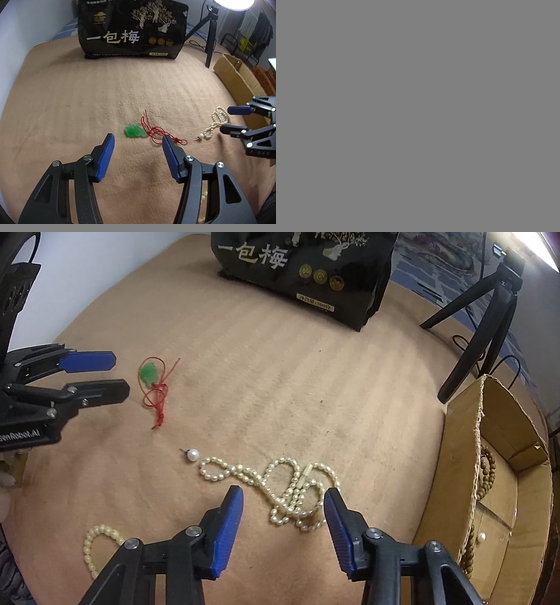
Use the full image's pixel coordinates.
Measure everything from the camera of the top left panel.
**Let me know the depth of the black snack bag at x=131, y=28. (in cm) Number only.**
18.2

**Let me know the depth of the blanket at x=64, y=102. (in cm) Number only.**
15.6

**Let me know the depth of the green jade pendant at x=135, y=132. (in cm) Number only.**
14.8

**Let me know the depth of point x=188, y=76. (in cm) Number only.**
22.2

**Let me know the depth of point x=211, y=96. (in cm) Number only.**
20.2

**Let me know the depth of point x=153, y=65. (in cm) Number only.**
22.5

**I want to know how far point x=90, y=114 is from the camera. (in cm) Number only.**
15.2

**Which is nearest the camera out of point x=64, y=130 and point x=47, y=63?**
point x=64, y=130

